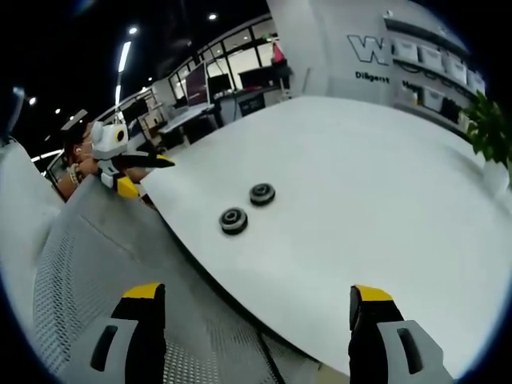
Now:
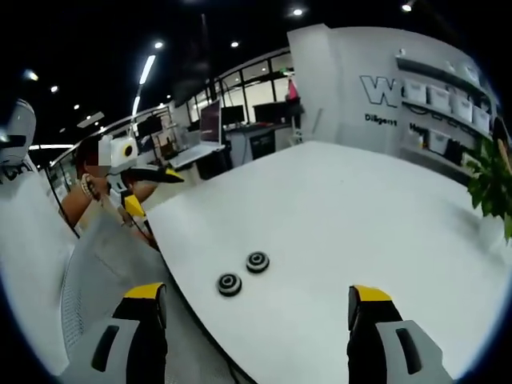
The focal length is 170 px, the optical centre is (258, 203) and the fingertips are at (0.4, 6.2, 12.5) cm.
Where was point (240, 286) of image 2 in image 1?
[246, 220]
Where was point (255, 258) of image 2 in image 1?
[259, 189]
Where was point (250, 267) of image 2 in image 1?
[254, 200]
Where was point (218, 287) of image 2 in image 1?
[221, 224]
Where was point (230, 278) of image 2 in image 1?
[233, 213]
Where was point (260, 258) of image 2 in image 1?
[264, 189]
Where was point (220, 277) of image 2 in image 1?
[222, 214]
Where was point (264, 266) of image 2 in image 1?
[269, 196]
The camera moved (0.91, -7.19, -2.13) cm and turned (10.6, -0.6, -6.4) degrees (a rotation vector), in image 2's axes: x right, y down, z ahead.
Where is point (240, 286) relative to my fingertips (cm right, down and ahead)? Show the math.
In image 1: (246, 220)
Lens distortion: too large to triangulate
Estimated depth: about 26.5 cm
Right of the camera: about -3.0 cm
Down from the camera: about 14.2 cm
From the fingertips = (right, down, depth) - fingertips = (-3.0, 14.2, 26.5) - (0.4, 6.2, 12.5) = (-3.4, 8.0, 14.0) cm
Between the fingers? no
